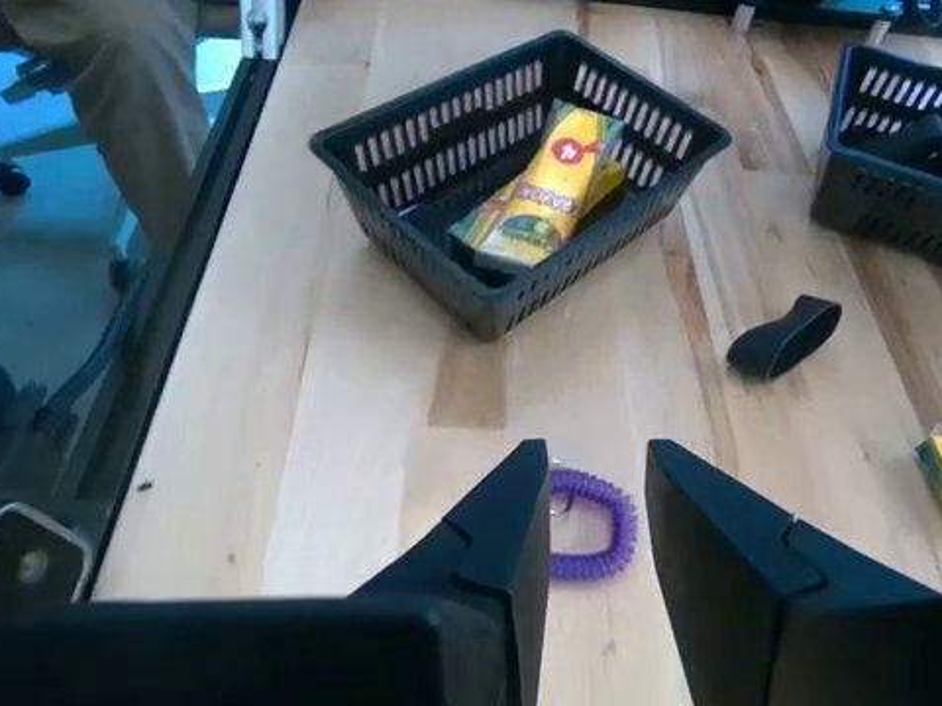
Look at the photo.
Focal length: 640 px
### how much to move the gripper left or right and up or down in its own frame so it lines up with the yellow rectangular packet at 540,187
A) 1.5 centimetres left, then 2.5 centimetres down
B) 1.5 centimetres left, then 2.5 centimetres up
B

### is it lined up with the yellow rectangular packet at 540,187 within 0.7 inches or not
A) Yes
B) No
B

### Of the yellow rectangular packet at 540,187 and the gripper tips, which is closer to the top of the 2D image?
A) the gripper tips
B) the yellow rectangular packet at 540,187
B

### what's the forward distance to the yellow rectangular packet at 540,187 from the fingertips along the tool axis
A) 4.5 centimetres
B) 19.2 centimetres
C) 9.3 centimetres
B

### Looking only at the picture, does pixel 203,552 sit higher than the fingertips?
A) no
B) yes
A

